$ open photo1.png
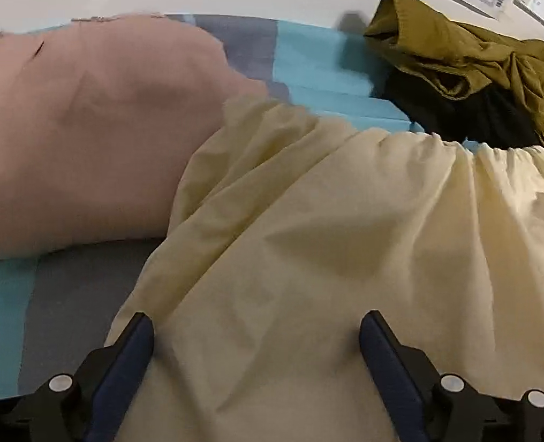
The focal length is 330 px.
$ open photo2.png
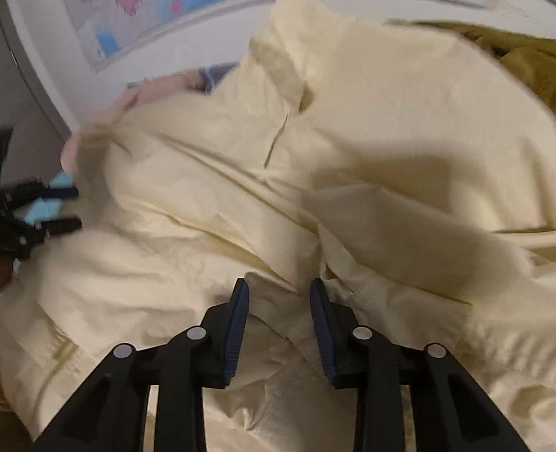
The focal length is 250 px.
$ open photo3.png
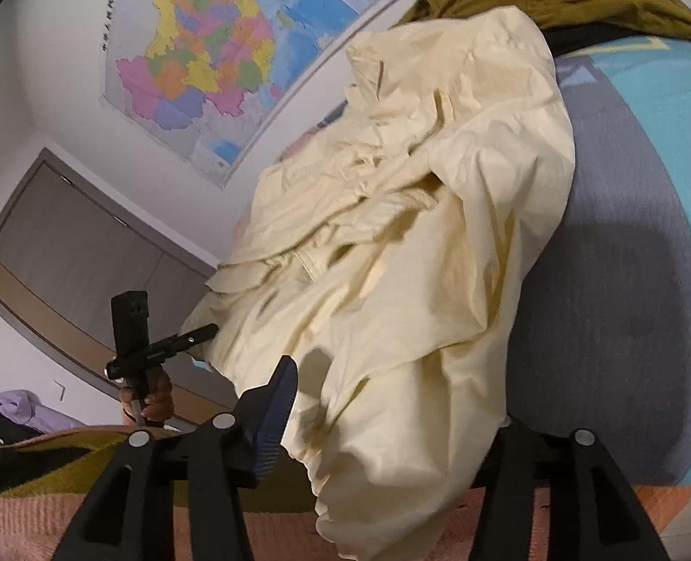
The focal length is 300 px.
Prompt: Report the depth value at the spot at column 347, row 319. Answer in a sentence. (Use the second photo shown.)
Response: The camera is separated from the spot at column 347, row 319 by 8.8 centimeters.

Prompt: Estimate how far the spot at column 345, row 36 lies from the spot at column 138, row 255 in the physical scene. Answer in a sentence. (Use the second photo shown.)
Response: Measured point to point, the spot at column 138, row 255 and the spot at column 345, row 36 are 20.2 centimeters apart.

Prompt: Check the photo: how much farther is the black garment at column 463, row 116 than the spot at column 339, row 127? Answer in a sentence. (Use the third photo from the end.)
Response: Along the viewing axis, the black garment at column 463, row 116 lies beyond the spot at column 339, row 127 by 13.3 centimeters.

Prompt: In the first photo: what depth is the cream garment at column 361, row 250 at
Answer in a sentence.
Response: From where the picture was taken, the cream garment at column 361, row 250 is about 12.6 centimeters away.

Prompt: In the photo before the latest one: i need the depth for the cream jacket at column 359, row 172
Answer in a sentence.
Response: Looking through the camera, the cream jacket at column 359, row 172 is about 13.3 centimeters away.

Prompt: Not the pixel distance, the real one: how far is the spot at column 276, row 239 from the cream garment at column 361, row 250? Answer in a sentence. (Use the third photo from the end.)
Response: A string stretched from the spot at column 276, row 239 to the cream garment at column 361, row 250 would measure 3.4 centimeters.

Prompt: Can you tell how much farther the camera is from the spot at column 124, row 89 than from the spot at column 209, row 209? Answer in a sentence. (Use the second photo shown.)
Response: The spot at column 124, row 89 is more remote from the camera than the spot at column 209, row 209 by 37.6 centimeters.

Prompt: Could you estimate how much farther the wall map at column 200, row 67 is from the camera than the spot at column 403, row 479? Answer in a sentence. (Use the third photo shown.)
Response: The distance from the camera to the wall map at column 200, row 67 exceeds that to the spot at column 403, row 479 by 46.0 centimeters.

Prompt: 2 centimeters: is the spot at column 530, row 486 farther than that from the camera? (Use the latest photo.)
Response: Yep.

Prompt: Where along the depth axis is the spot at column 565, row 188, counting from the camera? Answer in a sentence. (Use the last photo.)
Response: Along the camera's viewing axis, the spot at column 565, row 188 is 11.6 centimeters out.

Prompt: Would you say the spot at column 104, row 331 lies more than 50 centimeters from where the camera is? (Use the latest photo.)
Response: Yep.

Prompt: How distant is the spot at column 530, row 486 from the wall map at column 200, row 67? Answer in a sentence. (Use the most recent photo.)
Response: The actual distance between the wall map at column 200, row 67 and the spot at column 530, row 486 is close to 82.9 centimeters.

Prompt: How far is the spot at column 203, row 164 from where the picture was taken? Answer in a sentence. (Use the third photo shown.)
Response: The camera sees the spot at column 203, row 164 at a depth of 87.6 centimeters.

